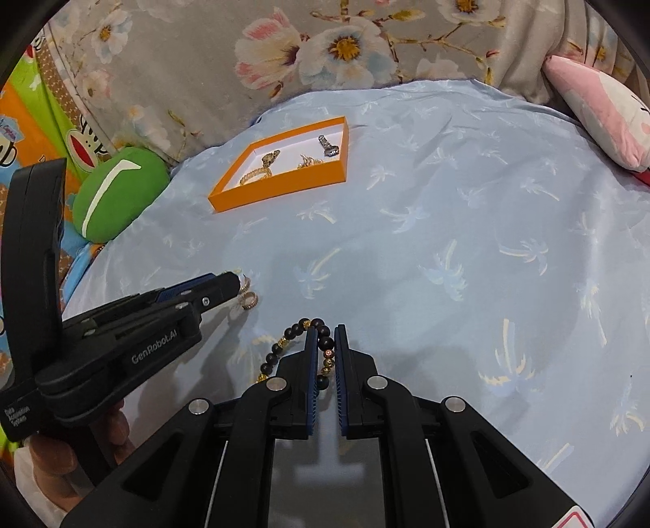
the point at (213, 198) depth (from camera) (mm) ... 335
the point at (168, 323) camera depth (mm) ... 83
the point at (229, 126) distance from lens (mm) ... 561
